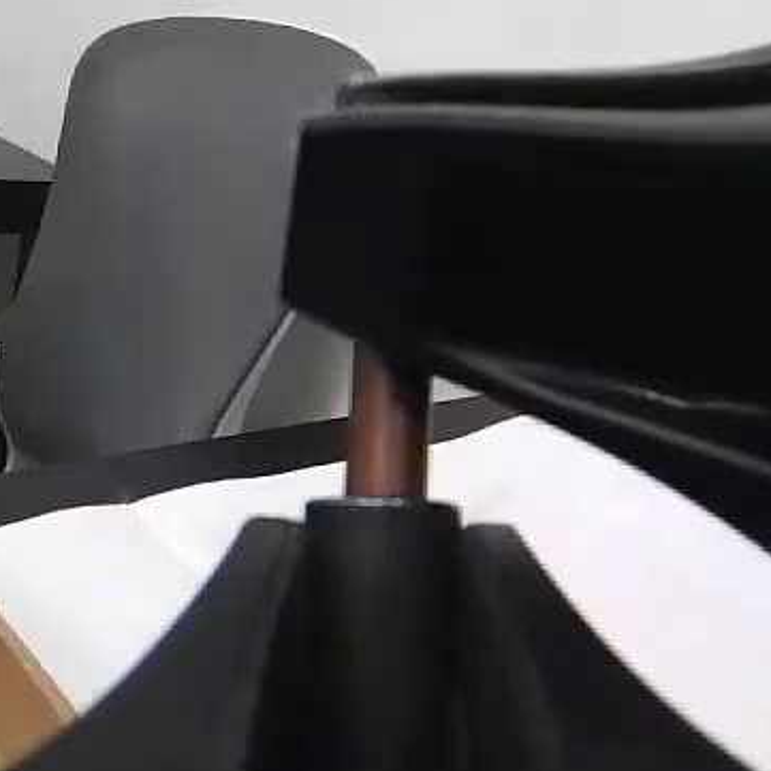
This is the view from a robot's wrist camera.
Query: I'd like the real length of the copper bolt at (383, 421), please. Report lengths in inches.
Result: about 0.5 in
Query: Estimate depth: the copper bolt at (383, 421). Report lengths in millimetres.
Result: about 116 mm
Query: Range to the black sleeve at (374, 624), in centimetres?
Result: about 10.6 cm
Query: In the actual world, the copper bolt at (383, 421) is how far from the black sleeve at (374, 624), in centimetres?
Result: about 2.2 cm
